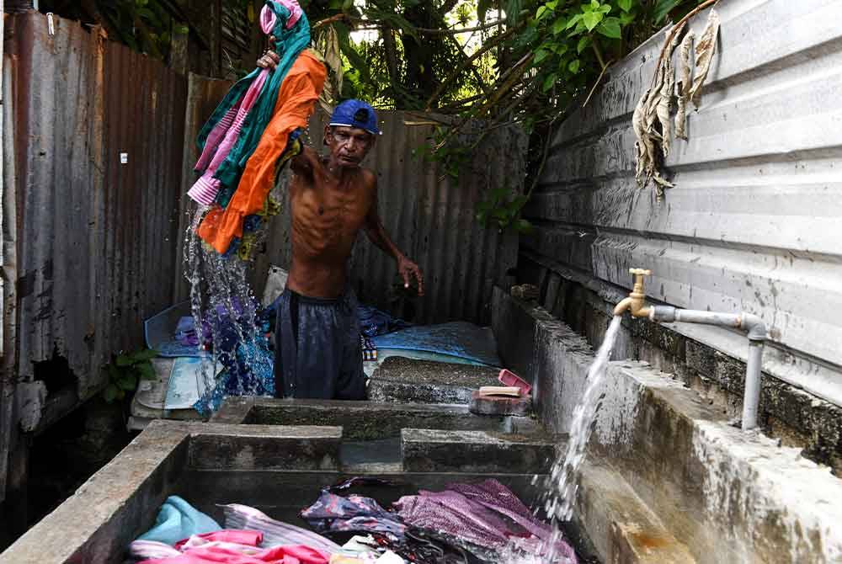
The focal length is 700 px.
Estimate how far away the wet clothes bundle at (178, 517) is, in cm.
269.7
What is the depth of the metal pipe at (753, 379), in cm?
209.2
